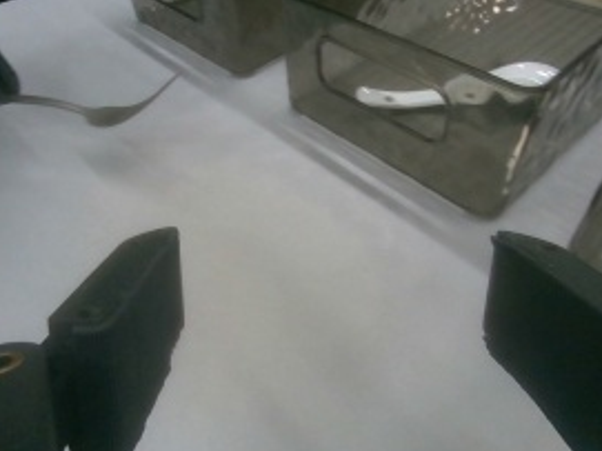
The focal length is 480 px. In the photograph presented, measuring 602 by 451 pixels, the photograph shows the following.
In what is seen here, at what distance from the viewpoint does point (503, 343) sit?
95mm

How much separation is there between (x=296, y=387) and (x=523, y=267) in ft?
0.41

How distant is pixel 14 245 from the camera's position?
247mm

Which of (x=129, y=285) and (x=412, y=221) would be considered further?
(x=412, y=221)

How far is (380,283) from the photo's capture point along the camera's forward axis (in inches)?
8.73

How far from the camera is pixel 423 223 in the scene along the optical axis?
9.62 inches

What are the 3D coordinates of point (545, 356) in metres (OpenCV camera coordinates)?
(0.042, 0.022, 0.083)

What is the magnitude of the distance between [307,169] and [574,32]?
0.24 m

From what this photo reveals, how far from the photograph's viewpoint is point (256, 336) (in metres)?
0.21

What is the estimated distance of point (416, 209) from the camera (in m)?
0.25

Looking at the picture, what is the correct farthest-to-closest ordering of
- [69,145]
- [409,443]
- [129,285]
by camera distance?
[69,145], [409,443], [129,285]

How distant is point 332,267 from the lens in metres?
0.23

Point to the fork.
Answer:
(92, 114)

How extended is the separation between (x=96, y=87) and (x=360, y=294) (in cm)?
25.0

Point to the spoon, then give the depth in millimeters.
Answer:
(409, 98), 229 millimeters

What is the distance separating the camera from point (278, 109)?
1.031 feet

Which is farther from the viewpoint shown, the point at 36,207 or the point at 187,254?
the point at 36,207

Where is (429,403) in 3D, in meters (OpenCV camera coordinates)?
(0.049, 0.068, 0.184)
